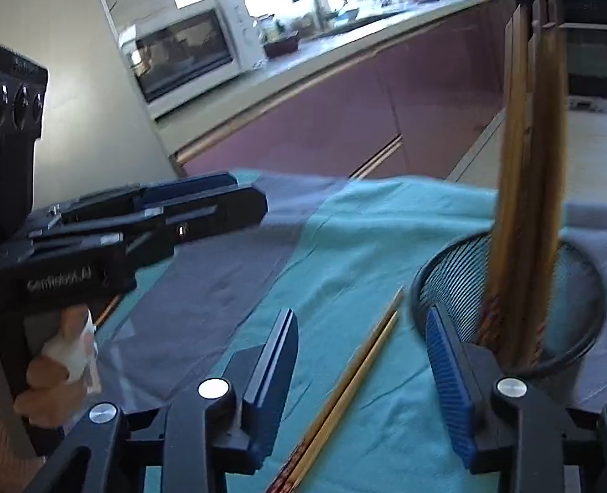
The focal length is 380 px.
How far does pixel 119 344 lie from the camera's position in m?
0.370

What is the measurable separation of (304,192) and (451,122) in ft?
4.238

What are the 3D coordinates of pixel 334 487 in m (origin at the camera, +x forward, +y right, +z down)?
(0.192, 0.013, 0.142)

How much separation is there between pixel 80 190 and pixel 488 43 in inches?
82.40

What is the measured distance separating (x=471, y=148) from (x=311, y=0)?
1.056 meters

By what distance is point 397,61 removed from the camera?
1.151m

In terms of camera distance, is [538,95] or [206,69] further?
[206,69]

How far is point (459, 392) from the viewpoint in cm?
7.7

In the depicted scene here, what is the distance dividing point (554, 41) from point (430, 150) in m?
1.360

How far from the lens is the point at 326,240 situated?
37.4 centimetres

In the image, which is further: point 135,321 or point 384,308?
point 135,321

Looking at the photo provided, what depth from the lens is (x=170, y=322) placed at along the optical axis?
1.208 ft

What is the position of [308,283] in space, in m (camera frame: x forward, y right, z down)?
(0.341, 0.004, 0.033)

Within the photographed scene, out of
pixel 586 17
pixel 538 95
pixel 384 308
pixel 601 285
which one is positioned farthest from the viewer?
pixel 586 17

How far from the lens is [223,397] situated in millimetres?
79

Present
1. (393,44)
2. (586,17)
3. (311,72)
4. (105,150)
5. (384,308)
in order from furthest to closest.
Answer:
(586,17), (393,44), (311,72), (105,150), (384,308)

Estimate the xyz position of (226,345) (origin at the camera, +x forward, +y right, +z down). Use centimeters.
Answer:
(31.7, -6.8, 8.5)

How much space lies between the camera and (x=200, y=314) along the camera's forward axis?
361 mm

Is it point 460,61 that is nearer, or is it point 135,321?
point 135,321

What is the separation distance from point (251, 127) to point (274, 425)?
807mm

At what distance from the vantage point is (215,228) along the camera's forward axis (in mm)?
148

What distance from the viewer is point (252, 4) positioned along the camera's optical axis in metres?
1.455

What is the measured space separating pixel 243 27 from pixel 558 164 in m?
1.019
